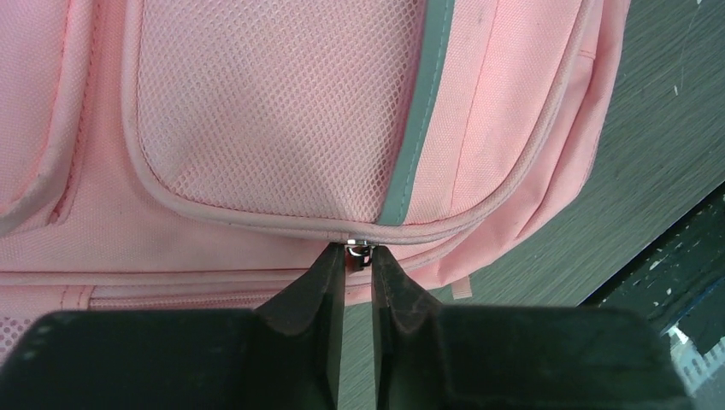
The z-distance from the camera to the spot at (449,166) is 5.5 inches.
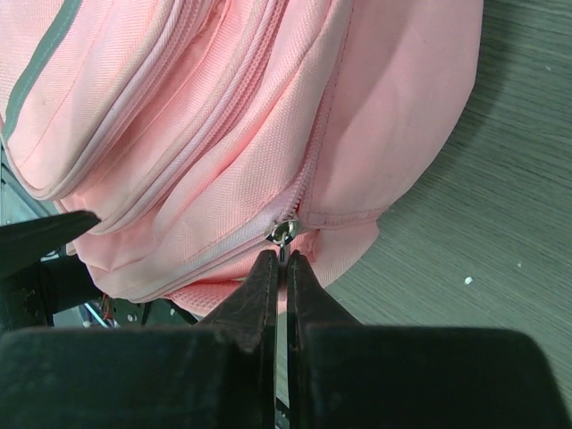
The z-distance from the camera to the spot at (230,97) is 5.3 inches.
